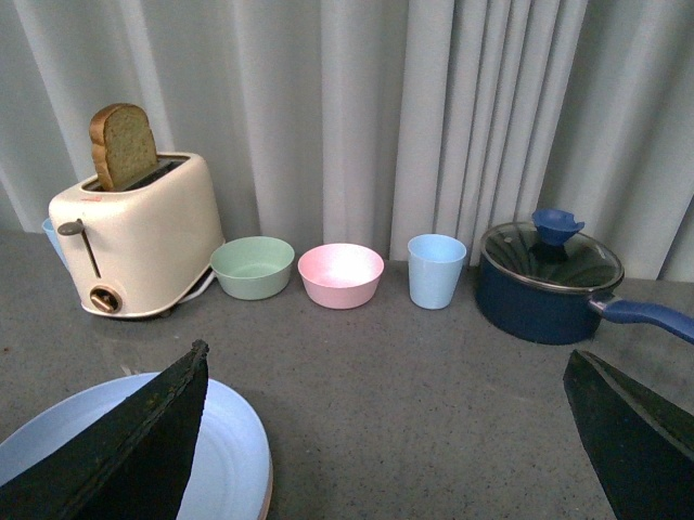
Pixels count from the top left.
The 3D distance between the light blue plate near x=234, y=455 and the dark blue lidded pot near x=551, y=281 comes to 37.6 cm.
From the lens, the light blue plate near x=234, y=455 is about 36.4 cm away.
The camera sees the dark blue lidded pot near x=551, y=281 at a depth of 48.5 cm.
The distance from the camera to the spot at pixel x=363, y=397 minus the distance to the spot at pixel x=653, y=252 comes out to -17.5 cm.
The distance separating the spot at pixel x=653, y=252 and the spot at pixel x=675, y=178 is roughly 11.4 cm.
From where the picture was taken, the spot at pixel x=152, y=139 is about 60.3 cm away.
